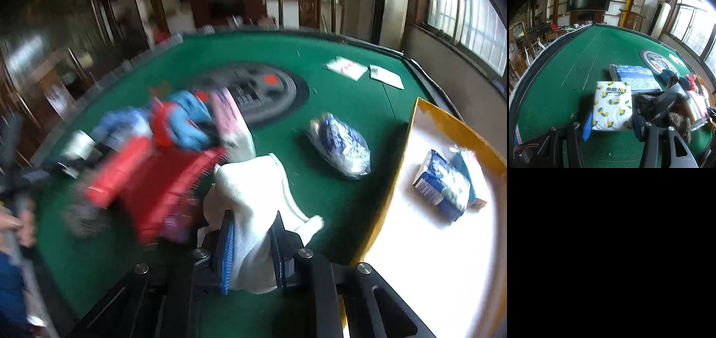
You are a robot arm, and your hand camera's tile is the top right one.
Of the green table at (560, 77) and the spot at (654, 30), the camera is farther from the spot at (654, 30).
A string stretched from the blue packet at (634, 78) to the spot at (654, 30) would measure 226 centimetres.
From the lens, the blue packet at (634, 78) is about 16 centimetres away.
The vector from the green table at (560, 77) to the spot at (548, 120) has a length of 9 centimetres.
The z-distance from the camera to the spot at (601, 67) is 19 centimetres.
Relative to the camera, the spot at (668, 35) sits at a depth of 145 centimetres.
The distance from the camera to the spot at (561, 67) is 17 centimetres.
